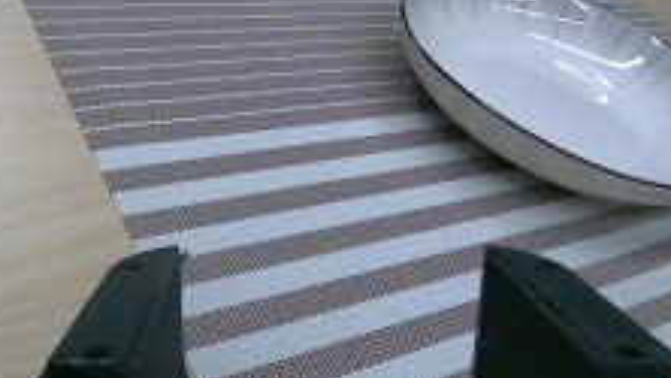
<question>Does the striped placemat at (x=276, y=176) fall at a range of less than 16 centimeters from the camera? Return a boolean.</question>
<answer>False</answer>
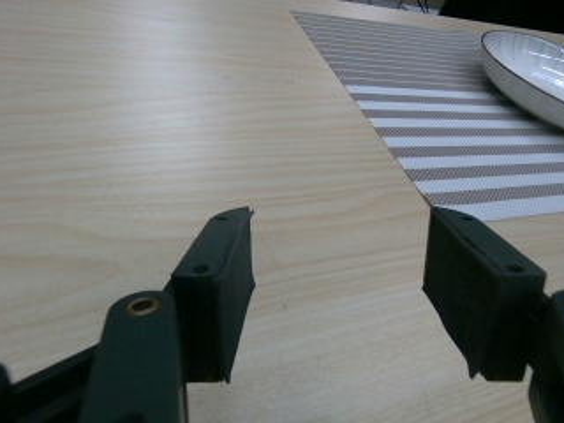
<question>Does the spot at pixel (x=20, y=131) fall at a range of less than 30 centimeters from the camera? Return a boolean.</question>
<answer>True</answer>
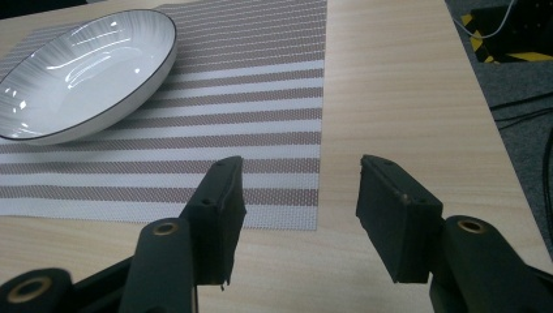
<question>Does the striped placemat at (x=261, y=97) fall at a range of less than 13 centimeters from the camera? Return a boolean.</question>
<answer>False</answer>
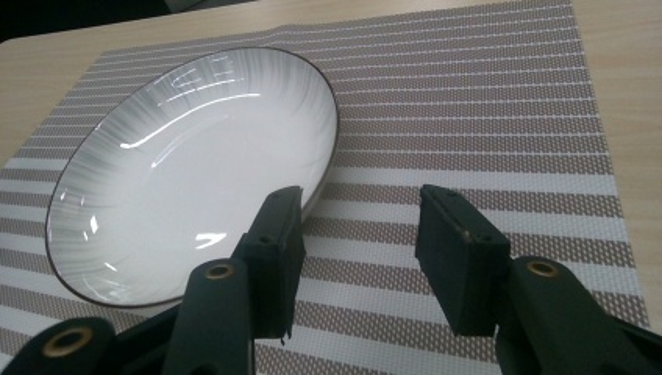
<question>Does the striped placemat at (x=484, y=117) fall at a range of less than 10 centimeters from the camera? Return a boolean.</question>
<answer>False</answer>
